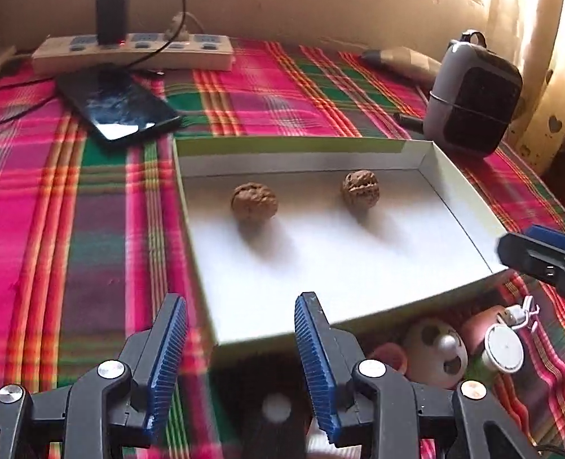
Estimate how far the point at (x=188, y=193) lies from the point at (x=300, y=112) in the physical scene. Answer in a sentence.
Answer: A straight line from the point at (x=300, y=112) to the point at (x=188, y=193) would be 175 mm long.
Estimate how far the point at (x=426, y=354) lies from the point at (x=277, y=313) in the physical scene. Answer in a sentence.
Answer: A straight line from the point at (x=277, y=313) to the point at (x=426, y=354) would be 89 mm long.
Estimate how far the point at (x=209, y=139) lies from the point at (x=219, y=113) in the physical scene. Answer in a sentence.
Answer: A straight line from the point at (x=219, y=113) to the point at (x=209, y=139) would be 102 mm long.
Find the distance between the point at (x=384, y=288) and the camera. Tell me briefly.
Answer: The point at (x=384, y=288) is at a depth of 222 mm.
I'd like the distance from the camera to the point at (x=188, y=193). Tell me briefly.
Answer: The depth of the point at (x=188, y=193) is 236 mm.
